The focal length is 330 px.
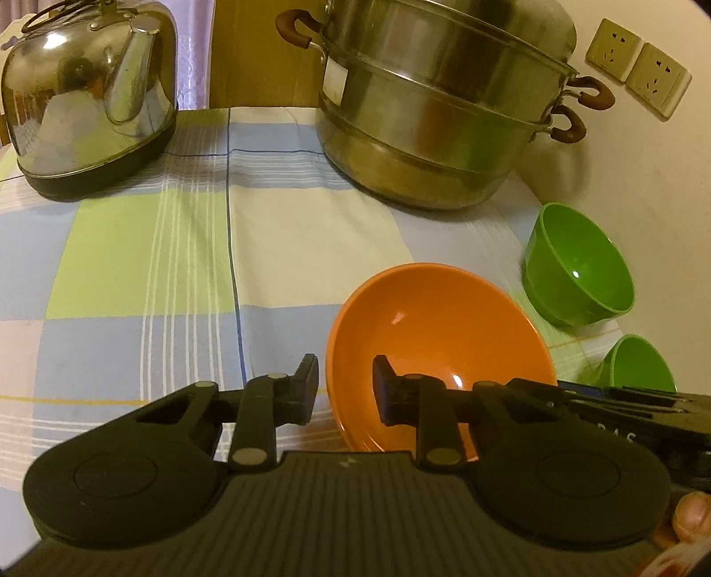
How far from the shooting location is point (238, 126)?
39.8 cm

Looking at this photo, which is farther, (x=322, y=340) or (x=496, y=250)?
(x=496, y=250)

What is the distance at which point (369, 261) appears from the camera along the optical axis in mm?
305

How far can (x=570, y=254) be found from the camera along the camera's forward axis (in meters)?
0.34

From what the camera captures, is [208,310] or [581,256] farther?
[581,256]

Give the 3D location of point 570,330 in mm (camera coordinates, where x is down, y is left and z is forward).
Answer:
(57, -253, 311)

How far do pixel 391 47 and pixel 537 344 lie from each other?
0.26m

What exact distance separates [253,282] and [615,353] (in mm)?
307

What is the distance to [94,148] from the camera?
24.0cm

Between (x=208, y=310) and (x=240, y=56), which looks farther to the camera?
(x=240, y=56)

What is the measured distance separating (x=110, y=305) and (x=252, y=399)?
0.695ft

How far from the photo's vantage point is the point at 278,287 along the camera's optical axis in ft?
0.88

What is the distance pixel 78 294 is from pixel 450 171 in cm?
36.4

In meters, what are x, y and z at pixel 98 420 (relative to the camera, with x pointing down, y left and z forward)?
(0.097, 0.171, 0.165)

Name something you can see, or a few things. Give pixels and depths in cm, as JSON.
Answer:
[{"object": "orange bowl", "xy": [445, 320], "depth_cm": 22.3}, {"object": "large steel steamer pot", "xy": [445, 111], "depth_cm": 25.9}, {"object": "steel kettle", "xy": [89, 98], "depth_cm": 20.1}]

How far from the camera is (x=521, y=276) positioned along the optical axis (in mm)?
343

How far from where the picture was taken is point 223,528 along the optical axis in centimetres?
3.9

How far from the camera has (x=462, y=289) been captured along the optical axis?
0.21 meters
